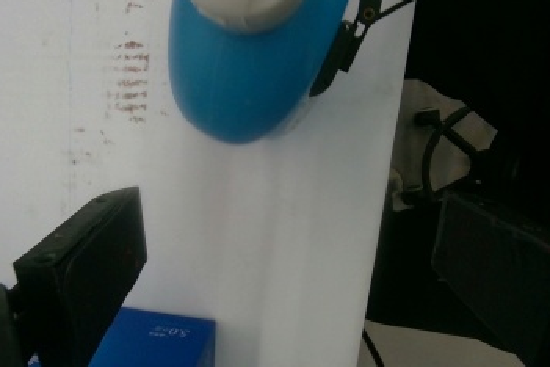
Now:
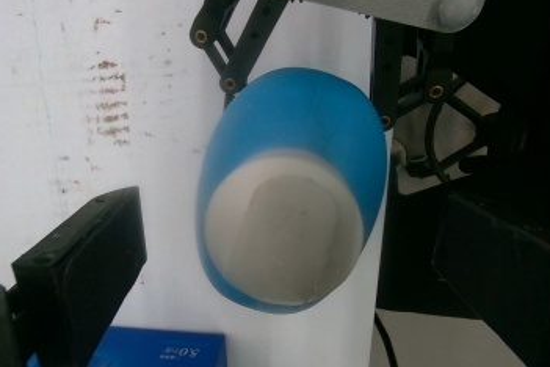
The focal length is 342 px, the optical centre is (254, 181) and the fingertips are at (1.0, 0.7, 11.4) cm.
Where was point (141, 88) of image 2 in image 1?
[163, 69]
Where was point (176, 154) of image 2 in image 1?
[187, 134]
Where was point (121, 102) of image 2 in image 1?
[142, 81]
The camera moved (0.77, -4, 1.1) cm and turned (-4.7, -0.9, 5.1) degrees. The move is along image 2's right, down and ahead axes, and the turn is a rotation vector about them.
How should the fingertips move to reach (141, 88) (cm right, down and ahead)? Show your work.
Same point in image 1: (163, 69)
Lens distortion: small
Without the rotation = (163, 69) rotated by (4.7, 0.9, -5.1) degrees = (155, 46)
Parallax in y = 46 - 88 = -42 px
Pixels from centre = 46 - 181 = -135 px
Depth = (focal length * move down - pixels from centre * move ahead) / parallax = (342 * (-4) - (-135) * 1.1) / (-42) = (-1368 - (-148.5)) / (-42) = -1219.5 / (-42) = 29.0 cm
Right of the camera = (x - centre x) * depth / focal length = (141 - 254) * 29.0 / 342 = -9.6 cm
Down from the camera = (y - centre y) * depth / focal length = (88 - 181) * 29.0 / 342 = -7.9 cm
From the fingertips = (right, down, depth) - fingertips = (-9.6, -7.9, 29.0) - (1.0, 0.7, 11.4) = (-10.6, -8.6, 17.6) cm
Is that point where the fingertips would close? no
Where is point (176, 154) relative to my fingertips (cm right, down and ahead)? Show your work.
Same point in image 1: (187, 134)
Lens distortion: small
Without the rotation = (187, 134) rotated by (4.7, 0.9, -5.1) degrees = (186, 111)
Parallax in y = 111 - 154 = -43 px
Pixels from centre = 111 - 181 = -70 px
Depth = (focal length * move down - pixels from centre * move ahead) / parallax = (342 * (-4) - (-70) * 1.1) / (-43) = (-1368 - (-77)) / (-43) = -1291 / (-43) = 30.0 cm
Right of the camera = (x - centre x) * depth / focal length = (176 - 254) * 30.0 / 342 = -6.8 cm
Down from the camera = (y - centre y) * depth / focal length = (154 - 181) * 30.0 / 342 = -2.4 cm
From the fingertips = (right, down, depth) - fingertips = (-6.8, -2.4, 30.0) - (1.0, 0.7, 11.4) = (-7.8, -3.1, 18.6) cm
Is that point where the fingertips would close? no
